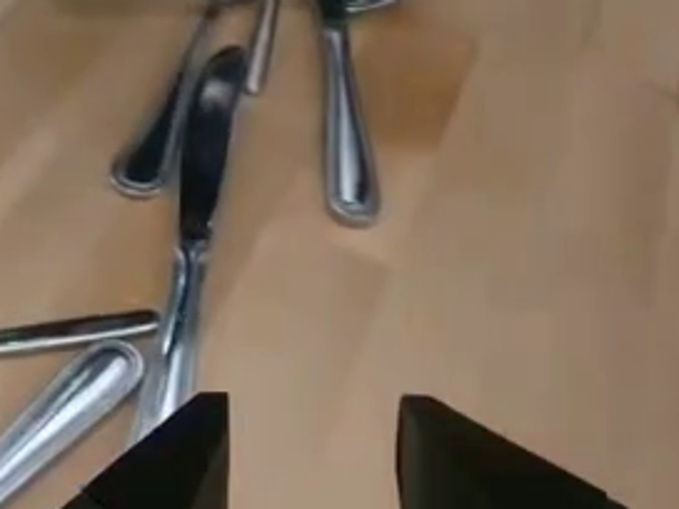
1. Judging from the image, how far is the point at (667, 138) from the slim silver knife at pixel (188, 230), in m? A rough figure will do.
That's roughly 0.22 m.
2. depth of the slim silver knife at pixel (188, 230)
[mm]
278 mm.
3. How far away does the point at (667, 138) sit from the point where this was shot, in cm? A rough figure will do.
Somewhere near 38 cm.
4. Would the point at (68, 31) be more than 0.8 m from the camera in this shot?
No
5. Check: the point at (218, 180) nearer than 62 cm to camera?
Yes
